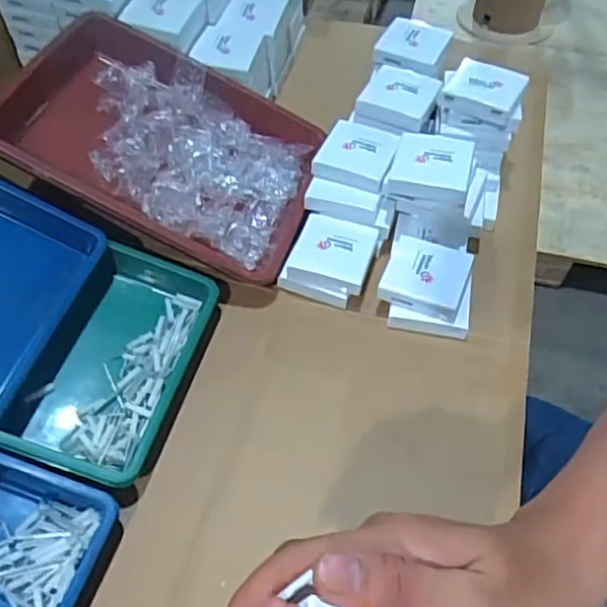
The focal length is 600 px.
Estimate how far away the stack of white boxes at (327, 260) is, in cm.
69.8
